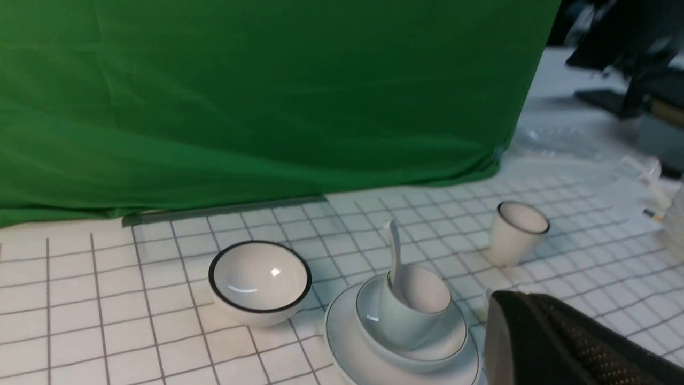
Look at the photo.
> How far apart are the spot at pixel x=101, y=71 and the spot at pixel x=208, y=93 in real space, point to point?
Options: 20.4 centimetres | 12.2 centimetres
12.2 centimetres
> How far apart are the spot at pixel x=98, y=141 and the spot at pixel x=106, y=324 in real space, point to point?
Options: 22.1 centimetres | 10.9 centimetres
22.1 centimetres
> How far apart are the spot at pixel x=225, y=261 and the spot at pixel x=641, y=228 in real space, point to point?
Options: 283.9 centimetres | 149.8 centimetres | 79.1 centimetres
79.1 centimetres
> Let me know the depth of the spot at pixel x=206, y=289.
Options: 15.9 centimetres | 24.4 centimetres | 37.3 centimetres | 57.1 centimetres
57.1 centimetres
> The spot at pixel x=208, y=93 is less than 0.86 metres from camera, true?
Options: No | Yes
Yes
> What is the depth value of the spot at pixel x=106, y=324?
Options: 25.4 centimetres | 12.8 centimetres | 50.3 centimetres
50.3 centimetres
